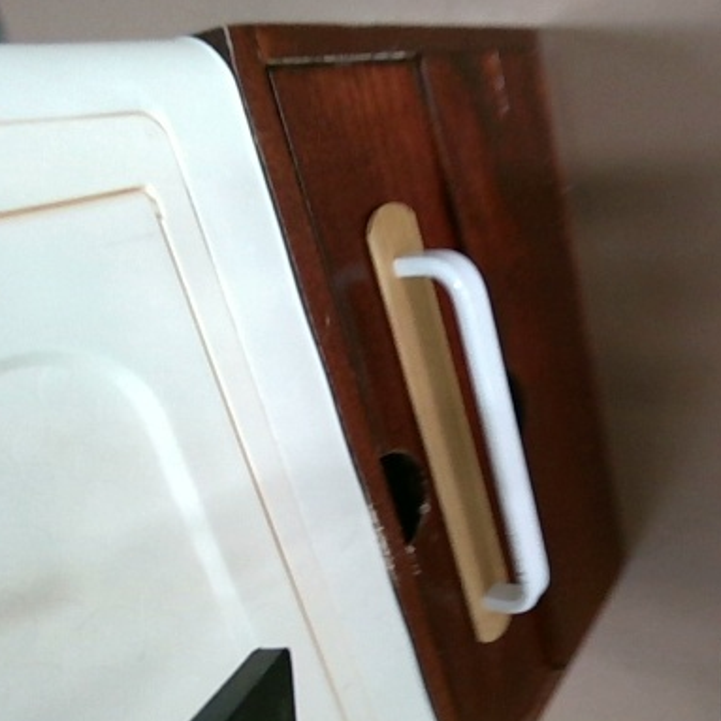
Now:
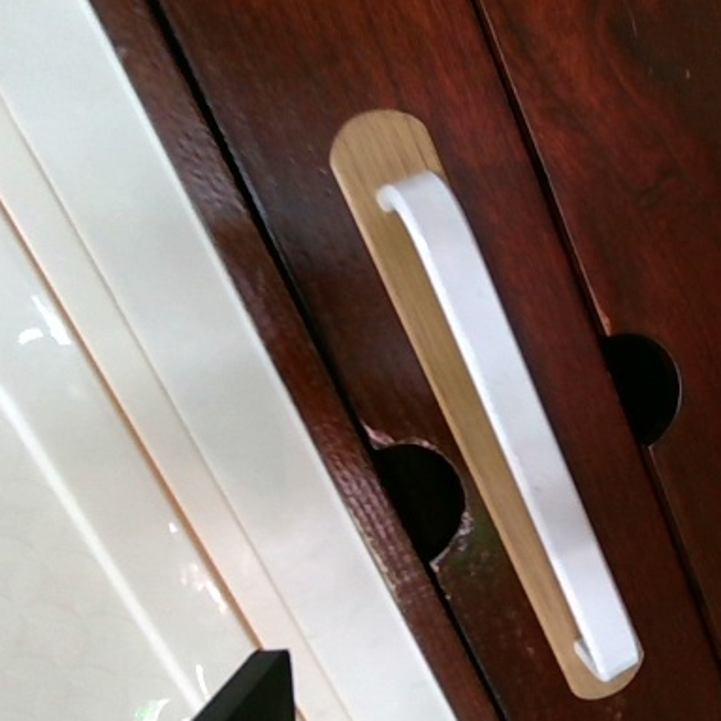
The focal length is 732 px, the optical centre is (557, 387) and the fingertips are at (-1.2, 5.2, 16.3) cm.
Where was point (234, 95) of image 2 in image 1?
[314, 178]
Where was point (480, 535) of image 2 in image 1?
[433, 522]
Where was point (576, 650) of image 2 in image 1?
[489, 602]
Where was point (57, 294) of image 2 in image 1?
[200, 324]
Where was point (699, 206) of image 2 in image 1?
[529, 289]
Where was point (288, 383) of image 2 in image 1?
[339, 402]
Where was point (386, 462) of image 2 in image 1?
[387, 466]
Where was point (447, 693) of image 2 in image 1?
[416, 652]
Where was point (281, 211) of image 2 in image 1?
[337, 269]
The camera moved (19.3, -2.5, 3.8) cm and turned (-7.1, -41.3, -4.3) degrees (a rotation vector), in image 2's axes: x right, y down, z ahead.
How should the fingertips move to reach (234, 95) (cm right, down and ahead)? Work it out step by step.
Match in image 1: (314, 178)
Lens distortion: small
Corrected for the turn = (314, 178) rotated by (7.1, 41.3, 4.3) degrees = (891, 64)
Disparity in x = 891 − 234 = 657 px
Pixels from centre = 891 − 557 = 334 px
Depth = (focal length × move right − pixels from centre × move ahead) / disparity = (732 × 19.3 − 334 × 3.8) / 657 = (14127.6 − 1269.2) / 657 = 12858.4 / 657 = 19.6 cm
Right of the camera ≈ -8.7 cm
Down from the camera ≈ -7.9 cm
From the fingertips = (right, down, depth) − fingertips = (-8.7, -7.9, 19.6) − (-1.2, 5.2, 16.3) = (-7.5, -13.1, 3.3) cm
Between the fingers? no
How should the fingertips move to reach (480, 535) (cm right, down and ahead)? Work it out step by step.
Match in image 1: (433, 522)
Lens distortion: small
Corrected for the turn = (433, 522) rotated by (7.1, 41.3, 4.3) degrees = (998, 451)
Disparity in x = 998 − 480 = 518 px
Pixels from centre = 998 − 557 = 441 px
Depth = (focal length × move right − pixels from centre × move ahead) / disparity = (732 × 19.3 − 441 × 3.8) / 518 = (14127.6 − 1675.8) / 518 = 12451.8 / 518 = 24.0 cm
Right of the camera = (x − centre x) × depth / focal length = (480 − 557) × 24.0 / 732 = -2.5 cm
Down from the camera = (y − centre y) × depth / focal length = (535 − 387) × 24.0 / 732 = 4.9 cm
From the fingertips = (right, down, depth) − fingertips = (-2.5, 4.9, 24.0) − (-1.2, 5.2, 16.3) = (-1.3, -0.3, 7.7) cm
Between the fingers? no
